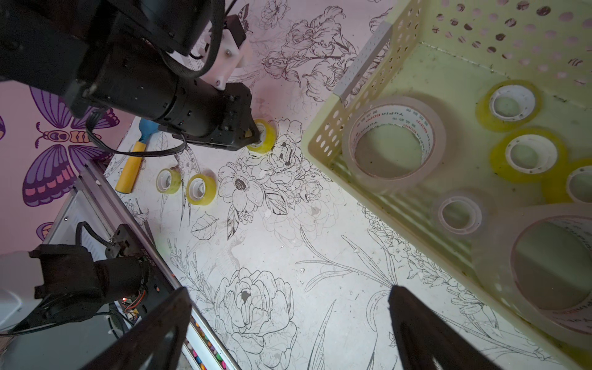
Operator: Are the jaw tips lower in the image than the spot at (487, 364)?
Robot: no
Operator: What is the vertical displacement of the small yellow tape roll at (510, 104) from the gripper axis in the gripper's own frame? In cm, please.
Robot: 5.8 cm up
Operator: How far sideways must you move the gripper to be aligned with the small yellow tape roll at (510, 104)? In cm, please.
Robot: 23.1 cm to the right
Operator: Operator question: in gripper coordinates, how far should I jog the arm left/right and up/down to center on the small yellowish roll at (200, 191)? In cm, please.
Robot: 15.5 cm to the left and 8.4 cm down
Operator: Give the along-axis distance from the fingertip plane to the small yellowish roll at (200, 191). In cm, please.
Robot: around 24.5 cm
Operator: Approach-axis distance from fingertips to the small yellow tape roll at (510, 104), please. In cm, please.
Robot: around 17.0 cm
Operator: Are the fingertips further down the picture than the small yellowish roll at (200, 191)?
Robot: yes
